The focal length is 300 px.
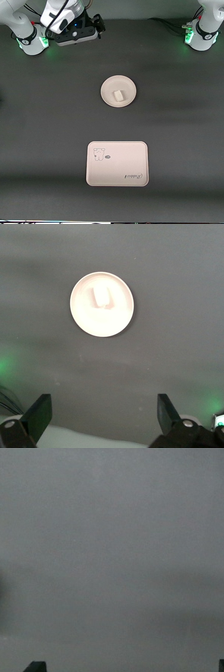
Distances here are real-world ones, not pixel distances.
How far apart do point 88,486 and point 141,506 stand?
105 millimetres

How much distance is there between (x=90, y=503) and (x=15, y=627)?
1.000ft

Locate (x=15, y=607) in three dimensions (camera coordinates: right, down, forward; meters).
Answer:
(-0.195, 0.099, 0.633)

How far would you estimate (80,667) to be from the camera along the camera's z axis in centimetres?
64.0

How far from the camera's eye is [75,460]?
552 millimetres

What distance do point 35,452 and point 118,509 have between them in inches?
7.10

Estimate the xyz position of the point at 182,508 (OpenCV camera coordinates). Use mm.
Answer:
(131, -96, 538)

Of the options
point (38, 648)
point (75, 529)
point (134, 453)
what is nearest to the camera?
point (134, 453)

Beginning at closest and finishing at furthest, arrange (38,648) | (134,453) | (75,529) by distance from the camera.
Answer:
1. (134,453)
2. (75,529)
3. (38,648)

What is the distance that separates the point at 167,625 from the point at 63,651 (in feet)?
0.749

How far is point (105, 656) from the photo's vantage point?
62.6 centimetres

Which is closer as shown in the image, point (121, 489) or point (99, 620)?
point (121, 489)

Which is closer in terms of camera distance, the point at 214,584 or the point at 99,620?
the point at 214,584

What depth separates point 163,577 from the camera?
0.571m

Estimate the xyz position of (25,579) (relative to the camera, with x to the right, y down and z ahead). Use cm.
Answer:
(-17.0, 4.0, 61.6)

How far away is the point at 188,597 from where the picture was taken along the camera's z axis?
0.571 meters

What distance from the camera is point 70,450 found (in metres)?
0.550

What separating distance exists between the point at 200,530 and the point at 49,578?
1.028ft

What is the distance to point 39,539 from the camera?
23.39 inches

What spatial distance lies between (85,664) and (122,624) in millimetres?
125

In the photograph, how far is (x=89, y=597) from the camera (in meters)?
0.603

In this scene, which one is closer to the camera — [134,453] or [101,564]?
[134,453]

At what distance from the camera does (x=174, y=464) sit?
525 millimetres
